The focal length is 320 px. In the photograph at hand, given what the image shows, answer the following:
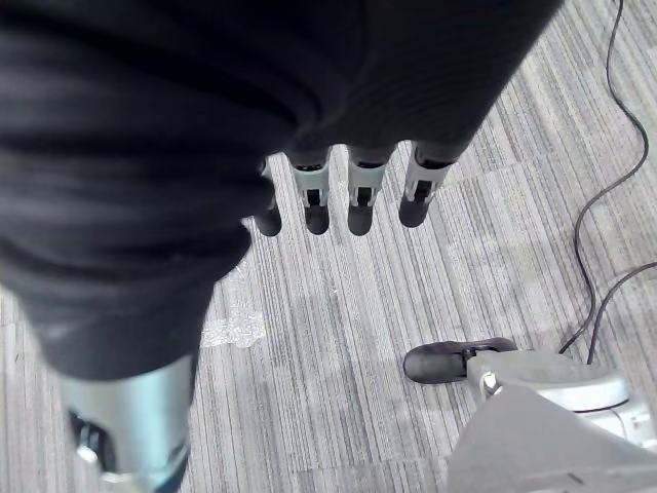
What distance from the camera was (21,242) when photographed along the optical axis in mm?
79

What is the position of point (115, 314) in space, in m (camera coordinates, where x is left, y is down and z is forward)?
(0.055, 0.015, 0.091)

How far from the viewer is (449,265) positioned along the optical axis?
598 mm

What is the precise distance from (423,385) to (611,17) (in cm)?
79.4

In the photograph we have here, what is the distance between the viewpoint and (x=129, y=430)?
0.12 metres

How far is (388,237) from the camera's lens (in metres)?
0.63

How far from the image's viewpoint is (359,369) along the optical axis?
0.59 m

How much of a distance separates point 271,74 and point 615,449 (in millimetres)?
238

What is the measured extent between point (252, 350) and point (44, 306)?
23.30 inches

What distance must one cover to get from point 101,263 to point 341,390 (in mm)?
580

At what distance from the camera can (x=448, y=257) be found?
60.1 cm

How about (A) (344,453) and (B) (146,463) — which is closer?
(B) (146,463)

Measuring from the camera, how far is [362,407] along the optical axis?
1.927 feet

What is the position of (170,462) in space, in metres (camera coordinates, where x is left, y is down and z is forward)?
(0.060, 0.084, 0.137)

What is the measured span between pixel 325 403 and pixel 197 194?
0.61m

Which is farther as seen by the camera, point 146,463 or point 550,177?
point 550,177

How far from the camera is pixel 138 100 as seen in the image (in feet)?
0.17

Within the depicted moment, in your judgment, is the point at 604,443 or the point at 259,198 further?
the point at 604,443

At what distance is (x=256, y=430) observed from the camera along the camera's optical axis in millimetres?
641

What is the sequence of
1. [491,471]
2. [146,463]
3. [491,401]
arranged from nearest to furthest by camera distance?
[146,463]
[491,471]
[491,401]

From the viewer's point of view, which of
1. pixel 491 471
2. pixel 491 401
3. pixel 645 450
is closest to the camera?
pixel 645 450

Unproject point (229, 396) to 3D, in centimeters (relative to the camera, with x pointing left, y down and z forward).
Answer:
(17.0, 27.3, 66.2)

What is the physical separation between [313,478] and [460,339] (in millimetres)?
372
